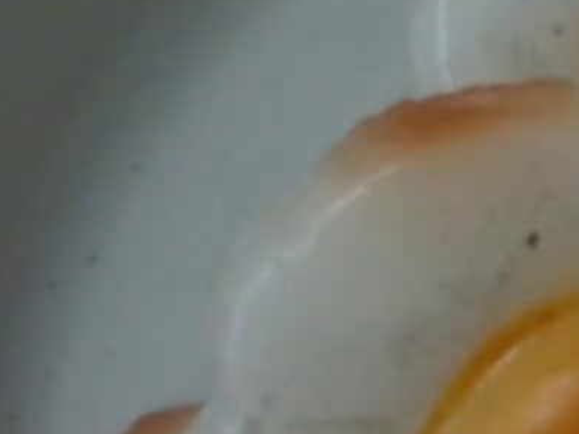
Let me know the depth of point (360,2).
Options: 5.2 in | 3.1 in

5.2 in

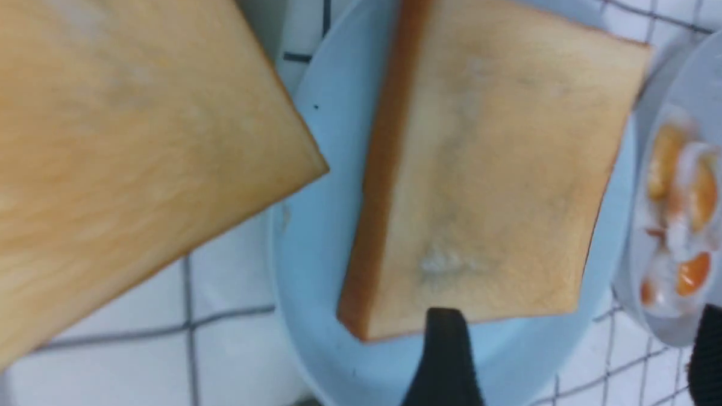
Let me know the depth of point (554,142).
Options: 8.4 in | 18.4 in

8.4 in

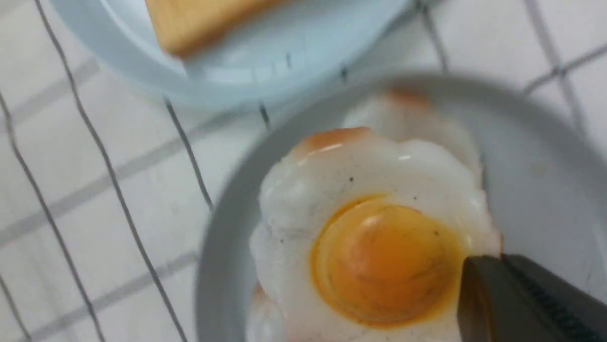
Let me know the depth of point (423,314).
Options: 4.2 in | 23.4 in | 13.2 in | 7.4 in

4.2 in

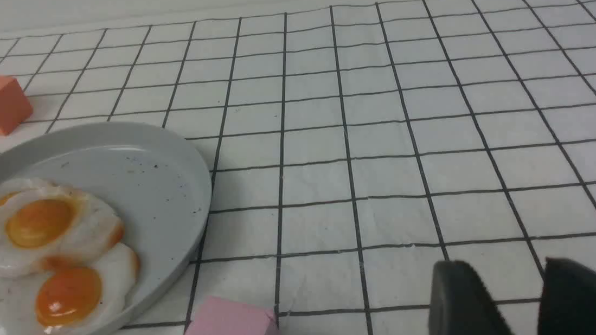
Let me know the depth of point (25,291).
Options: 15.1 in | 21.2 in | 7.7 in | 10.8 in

10.8 in

